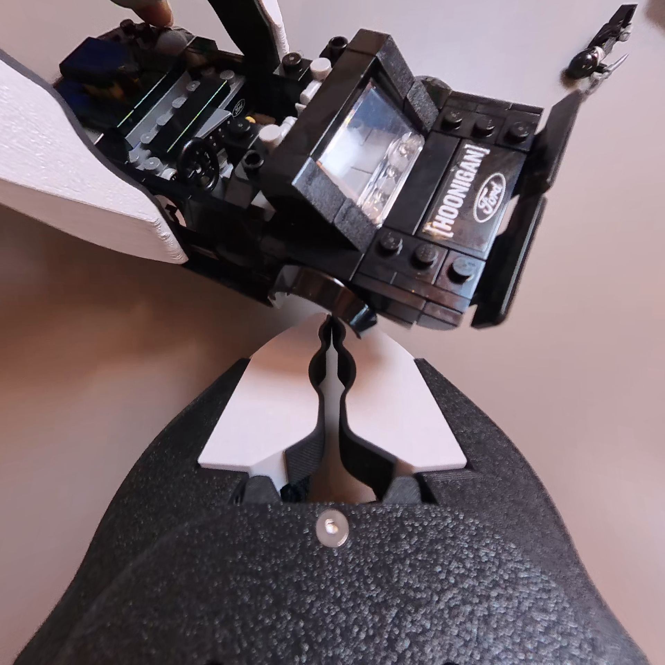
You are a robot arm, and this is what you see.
what depth is the surface at 175,373 at 14.7 centimetres
Give me the range from the camera to the surface at 565,407. 18.0 centimetres
camera to the surface at 404,234 distance pls 6.5 centimetres
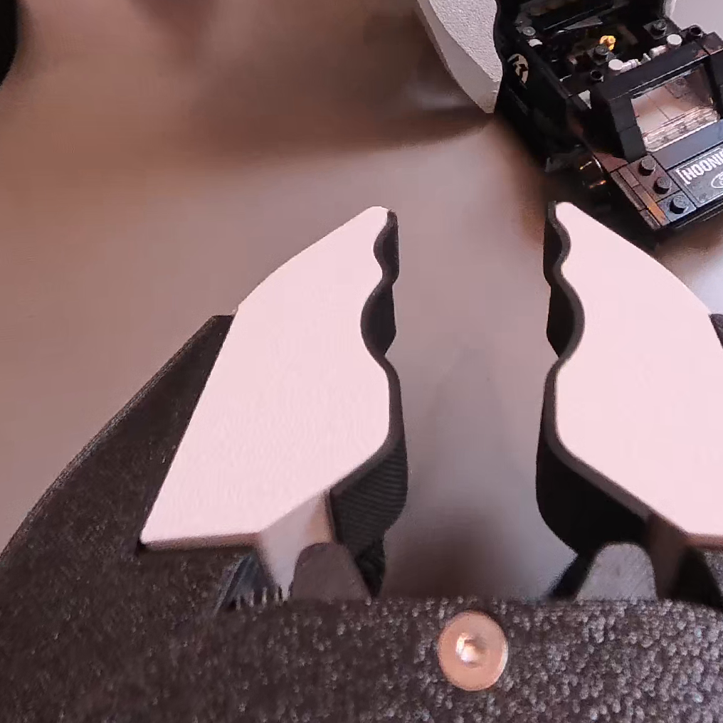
what depth is the surface at 423,199 at 20.3 centimetres
Give me the range from the camera to the surface at 449,289. 19.1 centimetres
camera to the surface at 708,674 distance pls 4.9 centimetres
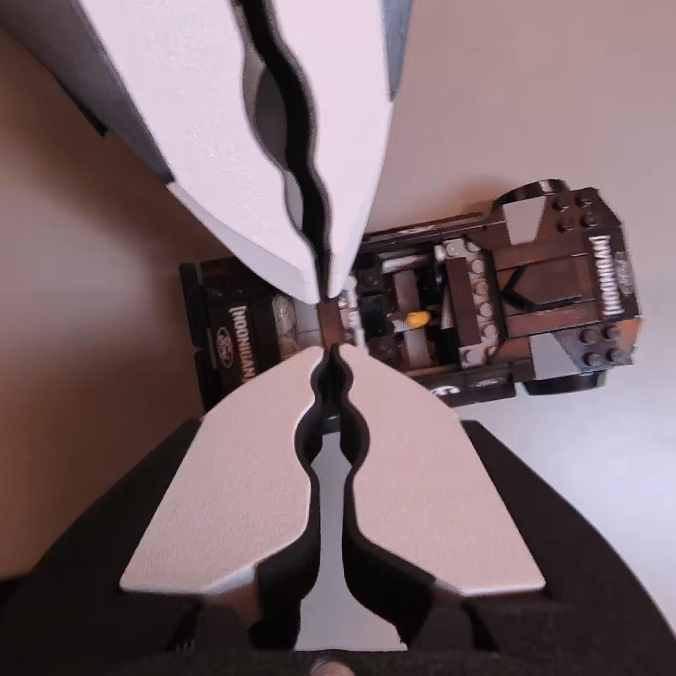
what depth is the surface at 5,484 at 18.4 centimetres
Give me the range from the camera to the surface at 281,256. 12.5 centimetres
camera to the surface at 492,608 distance pls 5.8 centimetres
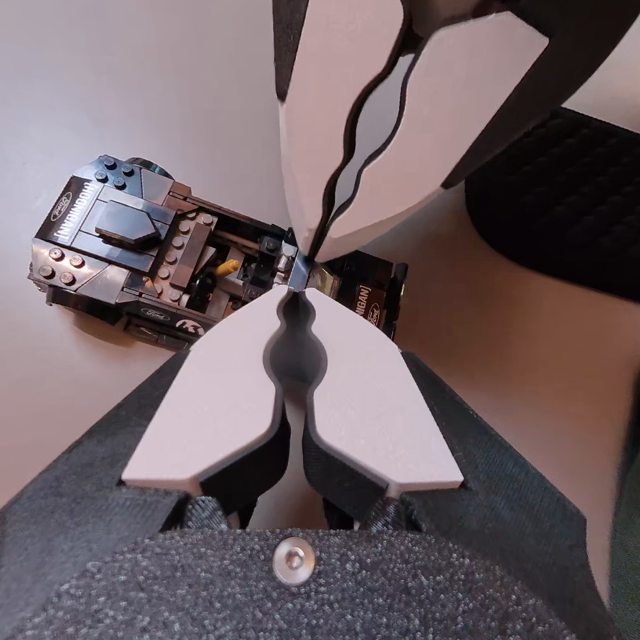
what depth is the surface at 537,42 at 9.2 centimetres
Give me the range from the camera to the surface at 269,299. 11.7 centimetres
camera to the surface at 335,368 distance pls 9.0 centimetres
